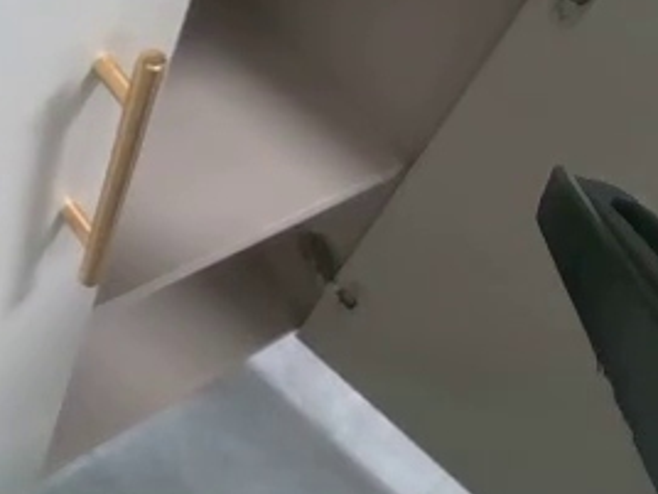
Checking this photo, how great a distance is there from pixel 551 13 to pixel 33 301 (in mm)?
448

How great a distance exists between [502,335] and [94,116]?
0.561 metres

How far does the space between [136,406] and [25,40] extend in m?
0.615

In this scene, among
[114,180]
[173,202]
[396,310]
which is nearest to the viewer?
[114,180]

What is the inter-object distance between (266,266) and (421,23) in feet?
1.249

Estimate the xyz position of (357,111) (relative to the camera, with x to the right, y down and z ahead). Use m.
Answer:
(0.024, -0.137, 0.823)

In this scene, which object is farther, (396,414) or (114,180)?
(396,414)

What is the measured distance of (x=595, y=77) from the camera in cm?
65.2

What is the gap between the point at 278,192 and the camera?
714 mm

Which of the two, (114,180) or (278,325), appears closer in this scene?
(114,180)

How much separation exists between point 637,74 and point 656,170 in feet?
0.250

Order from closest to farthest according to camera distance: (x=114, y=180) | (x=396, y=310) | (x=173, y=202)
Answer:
(x=114, y=180) → (x=173, y=202) → (x=396, y=310)

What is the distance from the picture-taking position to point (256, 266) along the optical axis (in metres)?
1.004

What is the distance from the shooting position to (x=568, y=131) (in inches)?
26.93

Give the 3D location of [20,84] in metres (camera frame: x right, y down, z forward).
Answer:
(-0.118, -0.062, 0.291)

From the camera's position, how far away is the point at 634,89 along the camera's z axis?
2.099ft

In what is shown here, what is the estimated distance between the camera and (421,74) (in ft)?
2.476

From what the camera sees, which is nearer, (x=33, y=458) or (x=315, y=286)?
(x=33, y=458)

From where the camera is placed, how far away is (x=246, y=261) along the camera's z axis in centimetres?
100.8

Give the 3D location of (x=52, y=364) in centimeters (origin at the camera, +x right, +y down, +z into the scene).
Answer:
(-19.4, 8.3, 53.9)

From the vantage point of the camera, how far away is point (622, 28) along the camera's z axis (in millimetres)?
626

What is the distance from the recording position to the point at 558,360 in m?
0.793

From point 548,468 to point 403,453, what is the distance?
0.885ft
